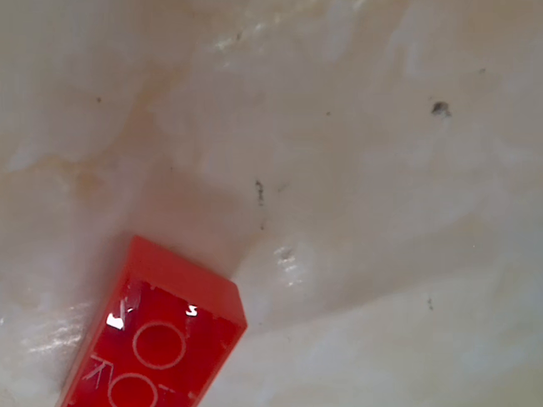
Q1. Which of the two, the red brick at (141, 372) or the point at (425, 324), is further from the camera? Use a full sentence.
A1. Checking the red brick at (141, 372) against the point at (425, 324), the farther from the camera turns out to be the point at (425, 324).

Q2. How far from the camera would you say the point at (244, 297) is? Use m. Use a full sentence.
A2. The distance from the camera to the point at (244, 297) is 0.123 m.

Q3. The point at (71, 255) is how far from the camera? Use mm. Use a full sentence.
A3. The point at (71, 255) lies at roughly 108 mm from the camera.

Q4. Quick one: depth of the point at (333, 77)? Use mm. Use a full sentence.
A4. Measured from the camera, the point at (333, 77) is 111 mm away.

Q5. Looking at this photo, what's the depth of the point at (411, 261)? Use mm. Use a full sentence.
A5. The point at (411, 261) appears at a camera distance of 129 mm.

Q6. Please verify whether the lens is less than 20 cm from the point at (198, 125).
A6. Yes

